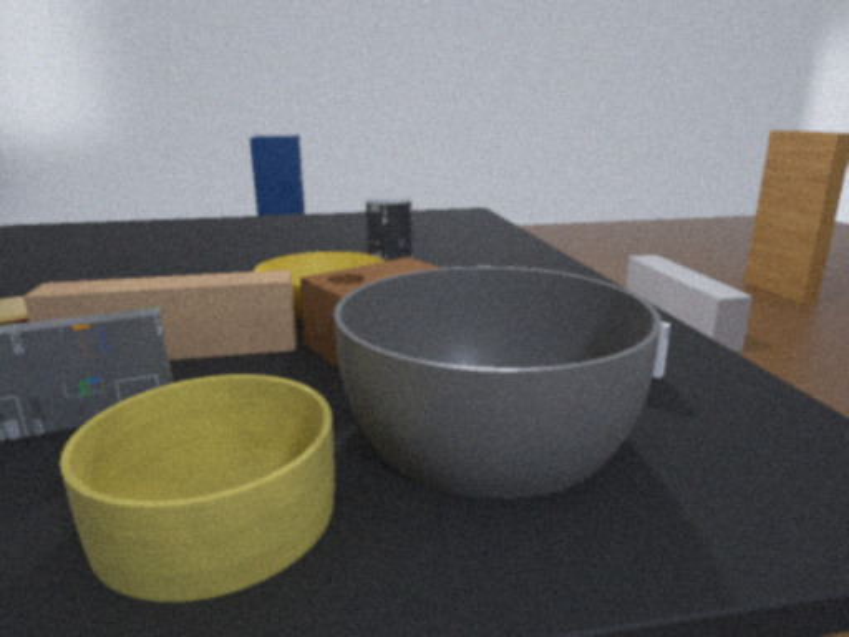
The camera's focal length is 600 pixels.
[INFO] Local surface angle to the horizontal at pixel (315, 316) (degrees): 90
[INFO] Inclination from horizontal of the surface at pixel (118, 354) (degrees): 90
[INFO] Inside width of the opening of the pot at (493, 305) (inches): 8.9
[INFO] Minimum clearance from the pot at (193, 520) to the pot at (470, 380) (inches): 0.8
